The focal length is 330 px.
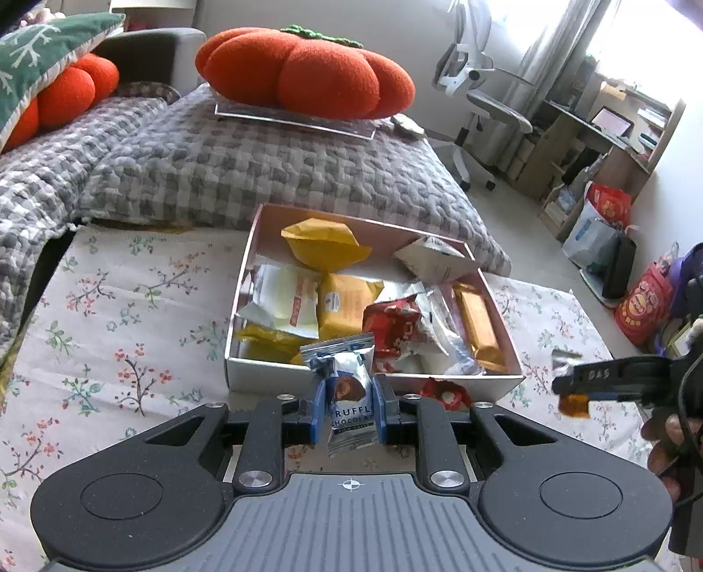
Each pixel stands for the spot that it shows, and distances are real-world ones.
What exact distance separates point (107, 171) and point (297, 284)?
267mm

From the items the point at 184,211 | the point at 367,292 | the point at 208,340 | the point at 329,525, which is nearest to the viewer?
the point at 329,525

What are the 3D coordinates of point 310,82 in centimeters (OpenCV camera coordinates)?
(-5.3, -28.1, 34.7)

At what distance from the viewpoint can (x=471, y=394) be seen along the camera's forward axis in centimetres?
26.6

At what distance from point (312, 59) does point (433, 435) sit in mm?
434

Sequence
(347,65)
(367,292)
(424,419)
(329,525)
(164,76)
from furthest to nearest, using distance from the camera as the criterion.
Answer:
(164,76), (347,65), (367,292), (424,419), (329,525)

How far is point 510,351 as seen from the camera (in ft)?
0.935

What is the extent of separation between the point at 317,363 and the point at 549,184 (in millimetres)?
2476

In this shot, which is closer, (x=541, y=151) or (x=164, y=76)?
(x=164, y=76)

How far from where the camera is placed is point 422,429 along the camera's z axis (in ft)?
0.270

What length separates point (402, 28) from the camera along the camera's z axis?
1.453m

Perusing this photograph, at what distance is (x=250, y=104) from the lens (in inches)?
15.13

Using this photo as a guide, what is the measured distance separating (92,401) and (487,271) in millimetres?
495

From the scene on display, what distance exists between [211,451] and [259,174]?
0.327 metres

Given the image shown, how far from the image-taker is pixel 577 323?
0.454 meters

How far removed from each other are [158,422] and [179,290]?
127 millimetres

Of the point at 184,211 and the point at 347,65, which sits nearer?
the point at 184,211

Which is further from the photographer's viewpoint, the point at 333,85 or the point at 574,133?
the point at 574,133

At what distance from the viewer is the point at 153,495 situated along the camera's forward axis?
4.8 centimetres

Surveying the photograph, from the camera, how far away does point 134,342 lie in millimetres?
226

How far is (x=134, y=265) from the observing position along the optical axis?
0.272 metres

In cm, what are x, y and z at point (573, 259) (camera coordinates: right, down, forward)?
(119.5, -23.9, 147.4)

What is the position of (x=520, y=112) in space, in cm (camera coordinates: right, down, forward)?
(113.5, -129.7, 173.2)
